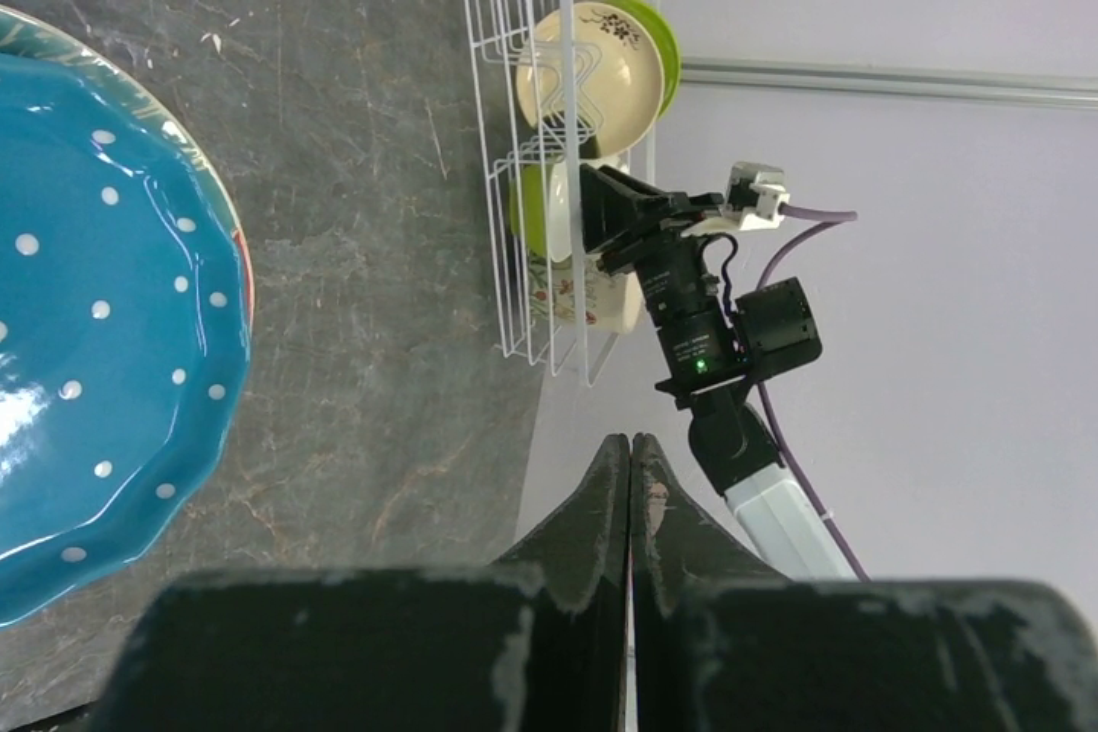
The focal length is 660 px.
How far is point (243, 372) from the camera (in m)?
0.325
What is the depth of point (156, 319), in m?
0.291
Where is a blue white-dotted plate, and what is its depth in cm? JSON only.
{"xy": [113, 263], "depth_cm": 27.0}
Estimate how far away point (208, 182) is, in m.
0.298
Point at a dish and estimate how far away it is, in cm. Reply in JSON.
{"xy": [621, 84], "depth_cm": 68.6}
